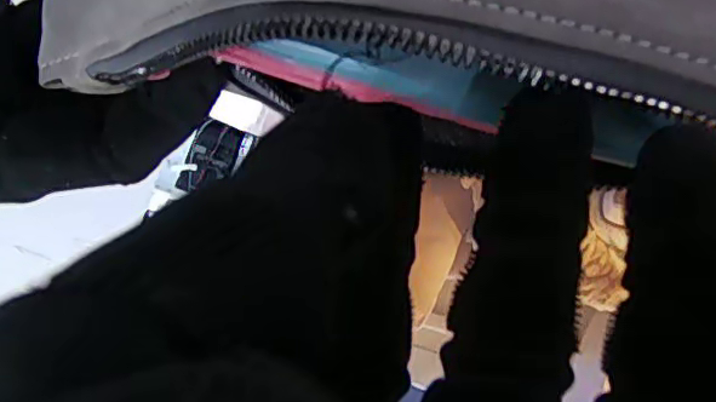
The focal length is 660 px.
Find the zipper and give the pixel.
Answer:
(515, 70)

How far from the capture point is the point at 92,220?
1.252 m

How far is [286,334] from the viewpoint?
0.075 meters

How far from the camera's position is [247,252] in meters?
0.076

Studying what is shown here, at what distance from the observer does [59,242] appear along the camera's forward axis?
3.985 feet

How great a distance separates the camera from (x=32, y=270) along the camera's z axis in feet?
3.895

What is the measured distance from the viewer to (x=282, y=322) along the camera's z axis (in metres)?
0.075

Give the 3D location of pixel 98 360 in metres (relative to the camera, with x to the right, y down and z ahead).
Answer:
(-0.024, 0.015, 0.067)

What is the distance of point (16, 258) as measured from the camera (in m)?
1.166

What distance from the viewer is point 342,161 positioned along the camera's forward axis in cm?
8.9
